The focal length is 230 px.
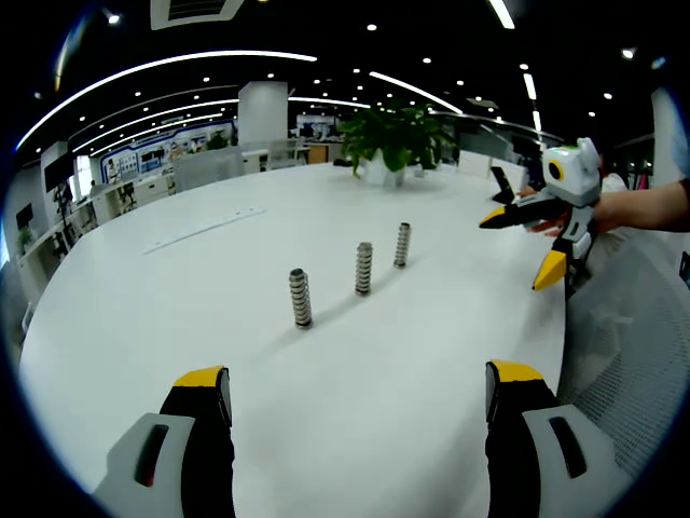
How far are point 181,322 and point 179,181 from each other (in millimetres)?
1211

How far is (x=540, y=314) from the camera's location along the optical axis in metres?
0.216

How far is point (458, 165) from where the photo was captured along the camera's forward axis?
1.307 meters

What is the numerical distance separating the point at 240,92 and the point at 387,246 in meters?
5.660

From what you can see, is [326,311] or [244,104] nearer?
[326,311]

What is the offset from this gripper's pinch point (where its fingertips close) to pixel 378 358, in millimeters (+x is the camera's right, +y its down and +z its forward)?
(16, 21, 63)

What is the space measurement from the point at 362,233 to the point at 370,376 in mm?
266

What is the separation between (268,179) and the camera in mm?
818

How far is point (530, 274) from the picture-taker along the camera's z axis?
11.63 inches

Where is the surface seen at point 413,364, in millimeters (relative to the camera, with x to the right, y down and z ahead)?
(48, 84, 174)

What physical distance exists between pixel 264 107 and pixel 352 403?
5669 mm

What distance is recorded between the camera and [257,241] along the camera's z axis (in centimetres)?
35.4

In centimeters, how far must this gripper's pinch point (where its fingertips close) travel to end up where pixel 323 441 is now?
6.2

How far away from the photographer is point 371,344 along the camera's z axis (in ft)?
0.629

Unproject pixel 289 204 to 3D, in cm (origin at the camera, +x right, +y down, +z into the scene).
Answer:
(-15.7, -14.0, 52.3)

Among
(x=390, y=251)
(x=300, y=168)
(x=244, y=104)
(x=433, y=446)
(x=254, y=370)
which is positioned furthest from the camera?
(x=244, y=104)

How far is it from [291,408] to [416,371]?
0.101 meters

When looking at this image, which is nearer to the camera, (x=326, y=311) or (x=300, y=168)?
(x=326, y=311)

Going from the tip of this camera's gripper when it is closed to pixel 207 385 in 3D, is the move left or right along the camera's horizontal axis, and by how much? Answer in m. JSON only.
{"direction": "left", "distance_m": 0.066}

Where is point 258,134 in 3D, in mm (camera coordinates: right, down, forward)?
(-2167, -2877, 4232)

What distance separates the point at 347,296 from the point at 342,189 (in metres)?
0.485

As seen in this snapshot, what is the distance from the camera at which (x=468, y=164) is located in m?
1.260

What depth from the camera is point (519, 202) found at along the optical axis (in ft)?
0.876

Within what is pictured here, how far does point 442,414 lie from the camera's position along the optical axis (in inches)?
5.16

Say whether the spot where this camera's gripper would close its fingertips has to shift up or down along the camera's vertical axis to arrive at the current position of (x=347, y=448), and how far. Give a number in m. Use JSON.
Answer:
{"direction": "down", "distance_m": 0.060}

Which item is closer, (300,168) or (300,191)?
(300,191)

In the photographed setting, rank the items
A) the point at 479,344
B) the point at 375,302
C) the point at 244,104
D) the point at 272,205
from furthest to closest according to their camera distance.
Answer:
the point at 244,104 > the point at 272,205 > the point at 375,302 > the point at 479,344
